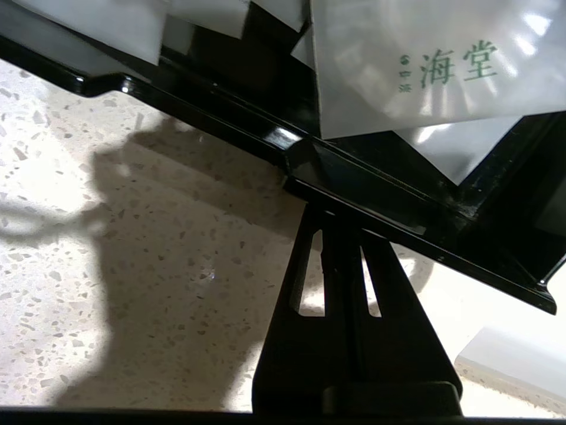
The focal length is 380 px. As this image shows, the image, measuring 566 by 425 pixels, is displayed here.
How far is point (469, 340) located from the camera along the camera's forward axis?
0.20m

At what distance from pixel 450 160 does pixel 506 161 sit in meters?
0.02

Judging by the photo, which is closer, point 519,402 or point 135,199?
point 135,199

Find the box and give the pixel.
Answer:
(375, 195)

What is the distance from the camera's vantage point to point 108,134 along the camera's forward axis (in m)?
0.14

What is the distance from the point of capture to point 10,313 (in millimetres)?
173

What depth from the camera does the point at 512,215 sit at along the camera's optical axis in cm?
12.0

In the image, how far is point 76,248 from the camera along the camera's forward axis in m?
0.16

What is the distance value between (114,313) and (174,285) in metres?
0.03

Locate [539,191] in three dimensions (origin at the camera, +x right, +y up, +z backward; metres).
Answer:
(0.080, 0.007, -0.114)

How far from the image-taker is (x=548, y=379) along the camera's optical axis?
0.21 m

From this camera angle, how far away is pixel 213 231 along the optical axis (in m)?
0.16

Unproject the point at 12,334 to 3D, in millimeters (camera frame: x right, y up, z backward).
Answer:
(-122, -55, -178)

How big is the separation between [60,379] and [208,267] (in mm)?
98

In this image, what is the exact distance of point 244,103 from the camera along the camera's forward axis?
119mm

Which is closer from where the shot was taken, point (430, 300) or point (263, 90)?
point (263, 90)

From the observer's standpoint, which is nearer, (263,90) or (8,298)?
(263,90)

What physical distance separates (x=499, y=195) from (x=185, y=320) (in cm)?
14.1
